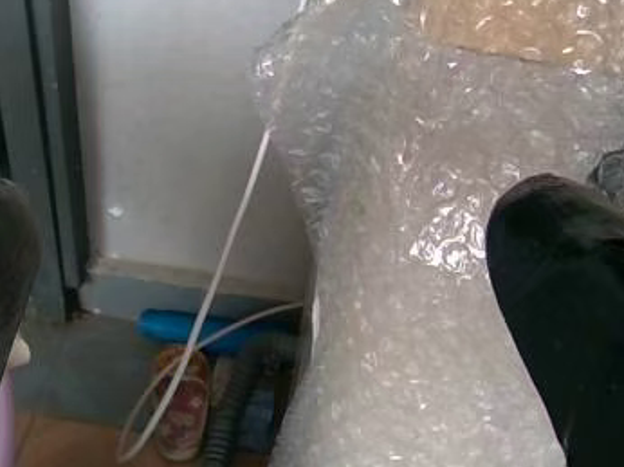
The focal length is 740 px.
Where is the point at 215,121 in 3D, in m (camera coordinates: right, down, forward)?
(-0.117, -0.136, 0.870)

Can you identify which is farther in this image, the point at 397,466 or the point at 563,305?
the point at 397,466

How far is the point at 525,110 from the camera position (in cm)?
20.8

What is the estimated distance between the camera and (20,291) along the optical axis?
0.097 metres

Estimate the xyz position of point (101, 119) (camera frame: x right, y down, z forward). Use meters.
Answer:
(-0.260, -0.141, 0.873)

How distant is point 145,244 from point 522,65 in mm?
836

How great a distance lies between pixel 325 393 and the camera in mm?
303

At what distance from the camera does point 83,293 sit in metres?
0.996

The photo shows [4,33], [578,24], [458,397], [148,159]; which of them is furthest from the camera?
[148,159]

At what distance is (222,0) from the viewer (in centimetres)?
77.6

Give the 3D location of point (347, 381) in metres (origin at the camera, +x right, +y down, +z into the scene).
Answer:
(0.013, 0.056, 0.288)

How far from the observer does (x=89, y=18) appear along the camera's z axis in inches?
31.23

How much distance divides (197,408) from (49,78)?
459 mm

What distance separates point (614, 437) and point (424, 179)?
153mm

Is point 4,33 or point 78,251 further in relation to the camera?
point 78,251

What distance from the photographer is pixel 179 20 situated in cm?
79.2

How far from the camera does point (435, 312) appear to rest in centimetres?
25.1

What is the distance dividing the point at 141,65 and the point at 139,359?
40.7cm

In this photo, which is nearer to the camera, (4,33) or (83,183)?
(4,33)

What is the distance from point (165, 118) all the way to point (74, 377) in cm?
37.6

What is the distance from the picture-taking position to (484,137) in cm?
21.5

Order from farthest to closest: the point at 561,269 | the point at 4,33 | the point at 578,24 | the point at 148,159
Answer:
1. the point at 148,159
2. the point at 4,33
3. the point at 578,24
4. the point at 561,269

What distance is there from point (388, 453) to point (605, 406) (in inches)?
8.99
